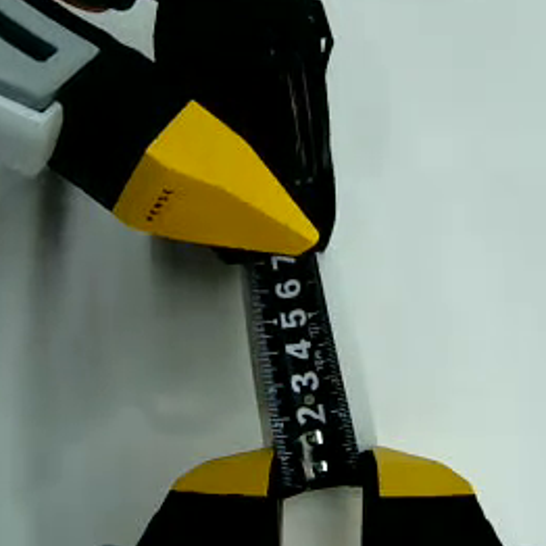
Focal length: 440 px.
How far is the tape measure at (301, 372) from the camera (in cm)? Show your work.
Physical span ≈ 2.2 cm
Edges: (258, 380), (338, 366)
Span in pixels = √((338 − 258)² + (380 − 366)²) = 81 px
Distance from the camera = focal length × physical span / span in pixels = 440 × 2.2 / 81 = 12.0 cm
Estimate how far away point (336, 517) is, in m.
0.119
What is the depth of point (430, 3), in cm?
23.0
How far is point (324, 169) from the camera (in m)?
0.127
